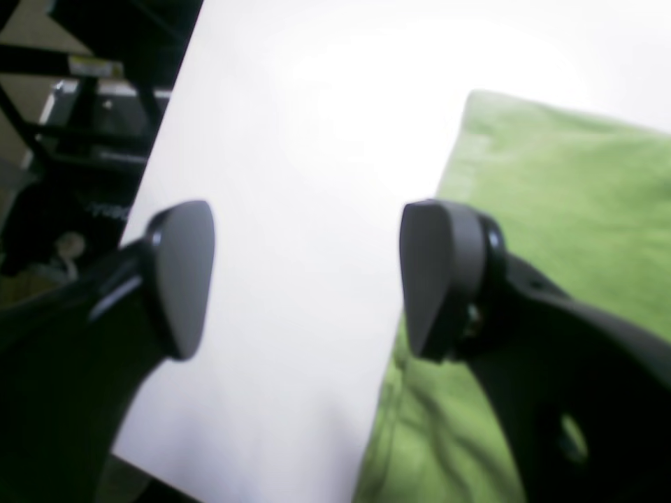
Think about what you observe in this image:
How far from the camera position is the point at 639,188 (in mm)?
204

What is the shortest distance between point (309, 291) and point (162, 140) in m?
0.193

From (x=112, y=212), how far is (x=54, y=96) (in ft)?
1.513

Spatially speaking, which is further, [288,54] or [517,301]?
[288,54]

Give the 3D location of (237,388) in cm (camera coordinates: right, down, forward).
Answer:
(-6.4, 9.0, 24.3)

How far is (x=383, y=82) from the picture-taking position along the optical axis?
27.0 centimetres

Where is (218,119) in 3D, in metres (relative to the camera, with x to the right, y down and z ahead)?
(-0.096, -0.108, 0.305)

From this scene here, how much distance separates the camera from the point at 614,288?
19.2cm

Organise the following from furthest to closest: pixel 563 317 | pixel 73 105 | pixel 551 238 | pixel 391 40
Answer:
pixel 73 105, pixel 391 40, pixel 551 238, pixel 563 317

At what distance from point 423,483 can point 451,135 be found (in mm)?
202

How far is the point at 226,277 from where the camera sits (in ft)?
0.874

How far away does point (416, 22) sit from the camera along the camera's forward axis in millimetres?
275

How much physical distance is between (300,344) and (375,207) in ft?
0.326

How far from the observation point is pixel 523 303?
76 mm

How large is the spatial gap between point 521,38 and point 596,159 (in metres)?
0.096

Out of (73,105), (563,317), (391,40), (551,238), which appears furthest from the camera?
(73,105)

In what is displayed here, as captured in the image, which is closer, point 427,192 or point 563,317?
point 563,317

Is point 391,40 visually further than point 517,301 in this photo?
Yes

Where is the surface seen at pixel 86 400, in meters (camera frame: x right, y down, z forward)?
(-0.045, 0.027, 0.065)

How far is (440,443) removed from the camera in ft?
0.667

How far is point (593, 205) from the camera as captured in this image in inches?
8.15

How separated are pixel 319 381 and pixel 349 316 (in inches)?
1.69

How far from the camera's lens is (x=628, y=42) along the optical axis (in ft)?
0.758
